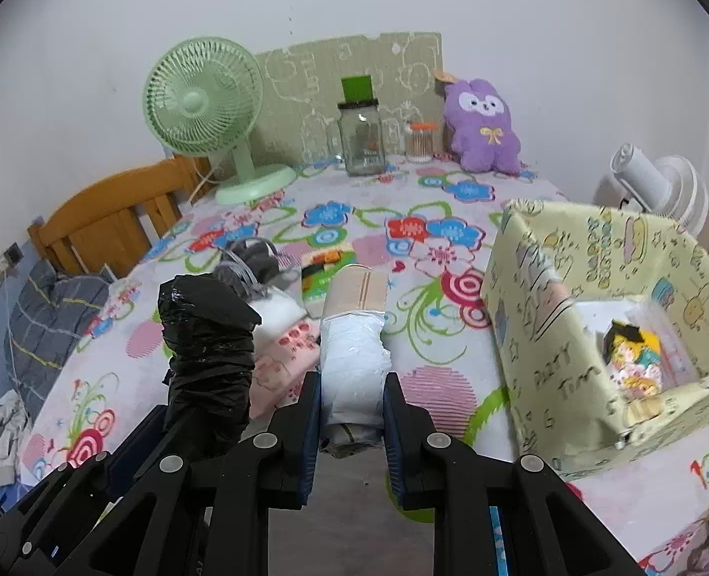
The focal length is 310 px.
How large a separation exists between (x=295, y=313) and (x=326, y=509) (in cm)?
15.4

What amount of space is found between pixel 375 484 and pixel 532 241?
0.159m

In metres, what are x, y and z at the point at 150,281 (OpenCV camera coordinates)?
(-0.286, -0.013, 0.364)

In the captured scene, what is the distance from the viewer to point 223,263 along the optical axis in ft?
0.796

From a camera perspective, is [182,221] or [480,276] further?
[182,221]

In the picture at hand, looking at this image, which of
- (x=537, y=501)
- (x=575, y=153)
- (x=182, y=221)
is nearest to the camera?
(x=537, y=501)

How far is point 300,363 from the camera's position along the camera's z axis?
0.702 feet

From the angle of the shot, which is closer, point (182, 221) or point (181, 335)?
point (181, 335)

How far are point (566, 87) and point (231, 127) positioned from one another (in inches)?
28.39

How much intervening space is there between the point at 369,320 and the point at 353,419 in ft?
0.145

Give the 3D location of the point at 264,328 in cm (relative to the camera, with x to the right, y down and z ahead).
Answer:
(-7.1, 3.1, 23.4)

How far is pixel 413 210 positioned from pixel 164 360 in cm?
34.9

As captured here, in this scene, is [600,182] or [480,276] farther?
[600,182]

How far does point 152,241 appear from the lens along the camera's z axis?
2.580 ft

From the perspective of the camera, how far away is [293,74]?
1.736ft

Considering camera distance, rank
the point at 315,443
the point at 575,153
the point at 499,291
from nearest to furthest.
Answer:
the point at 315,443 < the point at 499,291 < the point at 575,153

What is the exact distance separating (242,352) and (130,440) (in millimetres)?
74

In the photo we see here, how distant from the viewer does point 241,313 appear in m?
0.152

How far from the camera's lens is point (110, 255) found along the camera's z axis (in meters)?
0.781

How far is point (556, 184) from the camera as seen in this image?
2.074ft

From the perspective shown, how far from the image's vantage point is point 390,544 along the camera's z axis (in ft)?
0.393

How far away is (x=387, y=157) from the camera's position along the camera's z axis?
62.1 centimetres

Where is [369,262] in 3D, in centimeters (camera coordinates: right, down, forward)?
(1.5, -2.7, 31.9)
